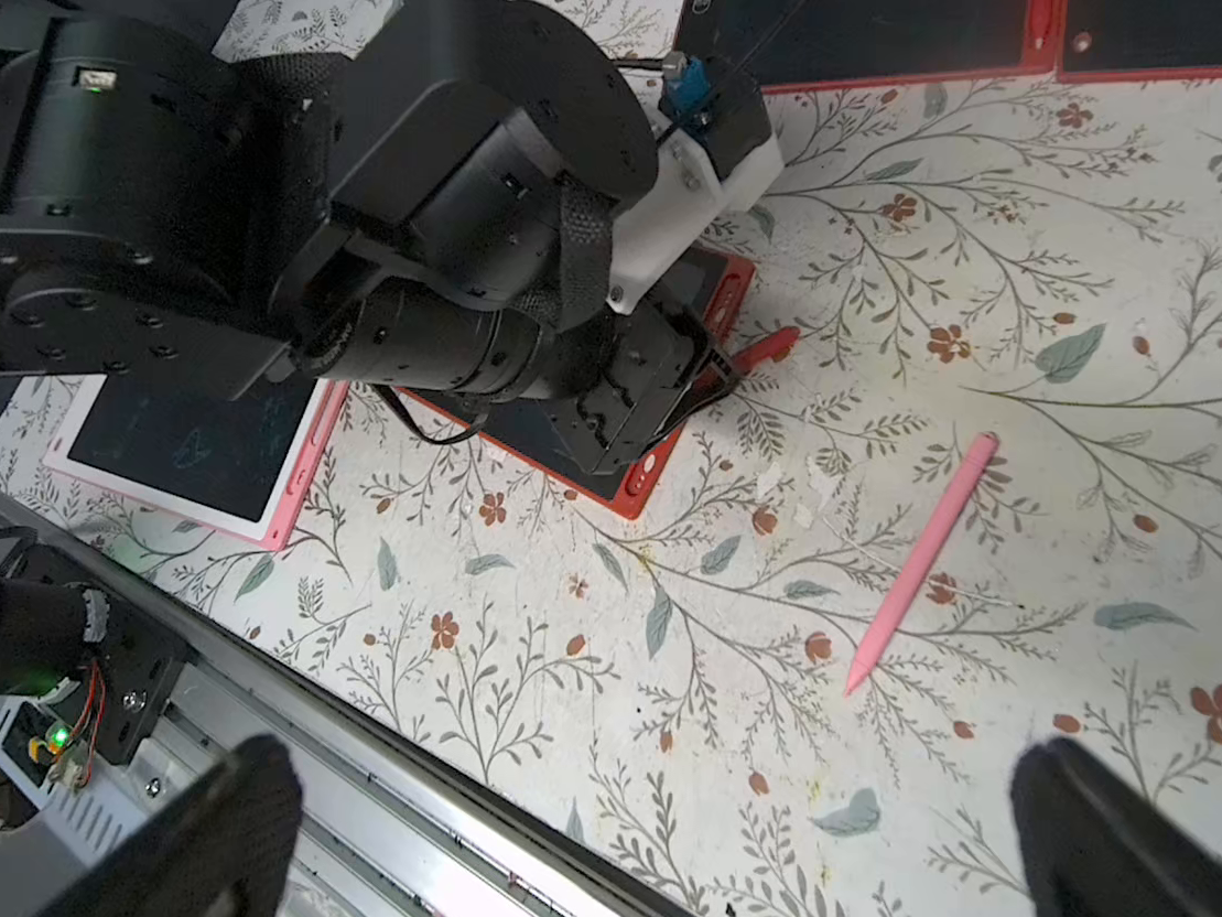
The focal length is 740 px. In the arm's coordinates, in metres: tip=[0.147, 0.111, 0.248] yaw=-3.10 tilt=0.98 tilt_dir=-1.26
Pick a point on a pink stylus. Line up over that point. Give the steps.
Pink stylus: at (923, 556)
Where the gripper would land: (896, 765)
Error right in the picture ≈ 0.021 m
Error up in the picture ≈ 0.074 m
Picture right, in the arm's axes = (cos(yaw), sin(yaw)) = (cos(-3.10), sin(-3.10)) = (-0.999, -0.042)
Picture up, in the arm's axes = (-sin(yaw), cos(yaw)) = (0.042, -0.999)
Move = error right × picture right + error up × picture up = 0.021 × (-0.999, -0.042) + 0.074 × (0.042, -0.999) = (-0.018, -0.075) m
New position = tip + move = (0.147, 0.111) + (-0.018, -0.075) = (0.129, 0.036) m
Distance to move = √((-0.018)² + (-0.075)²) = 0.077 m
Already lined up (within 0.02 m)? 0.077 ≥ 0.02, so no
